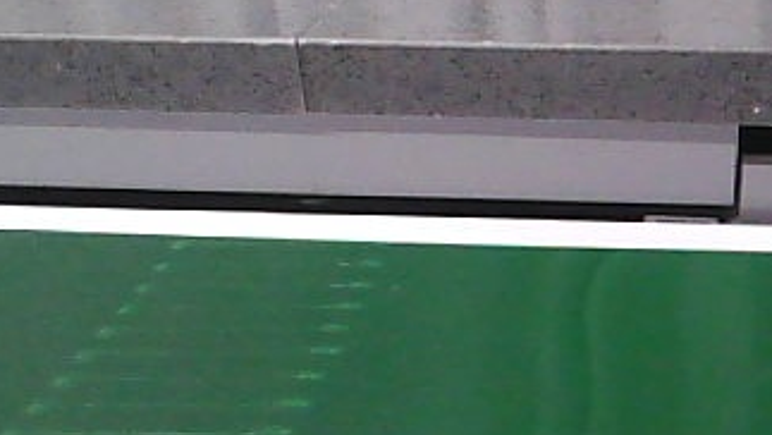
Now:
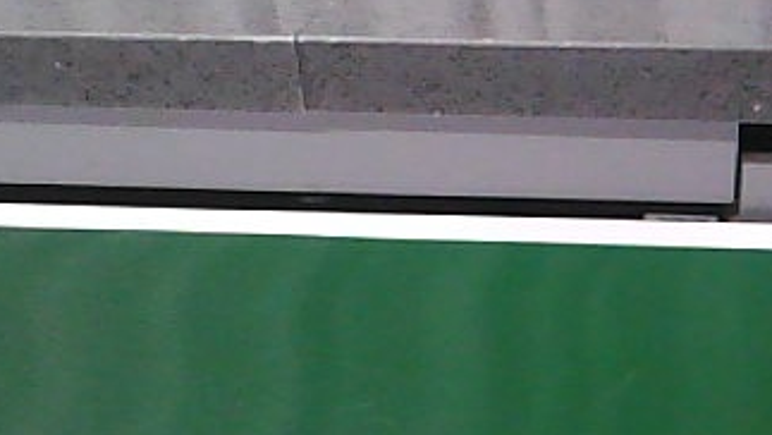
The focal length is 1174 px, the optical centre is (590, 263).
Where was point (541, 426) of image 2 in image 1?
[541, 427]
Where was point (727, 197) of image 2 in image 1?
[727, 199]
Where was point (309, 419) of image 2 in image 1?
[310, 420]
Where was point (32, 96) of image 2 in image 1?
[33, 98]
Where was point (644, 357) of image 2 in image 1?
[643, 358]
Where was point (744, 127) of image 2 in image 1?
[744, 130]
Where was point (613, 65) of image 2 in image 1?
[612, 67]
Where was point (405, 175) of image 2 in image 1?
[405, 177]
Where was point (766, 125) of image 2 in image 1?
[765, 127]
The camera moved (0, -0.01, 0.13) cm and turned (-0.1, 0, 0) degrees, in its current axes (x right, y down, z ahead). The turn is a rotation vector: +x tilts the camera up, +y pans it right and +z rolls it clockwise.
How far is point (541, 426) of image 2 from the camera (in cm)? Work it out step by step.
Match in image 1: (541, 427)
Lens distortion: small
With the camera's turn undone = (541, 427) rotated by (0.1, 0, 0) degrees = (541, 425)
Disparity in y = 425 - 426 = -1 px, too small to triangulate
Depth ≈ 32.8 cm
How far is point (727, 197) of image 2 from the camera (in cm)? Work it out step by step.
Match in image 1: (727, 199)
Lens distortion: small
With the camera's turn undone = (727, 199) rotated by (0.1, 0, 0) degrees = (727, 197)
Disparity in x = 727 - 727 = 0 px, too small to triangulate
Depth ≈ 61.4 cm
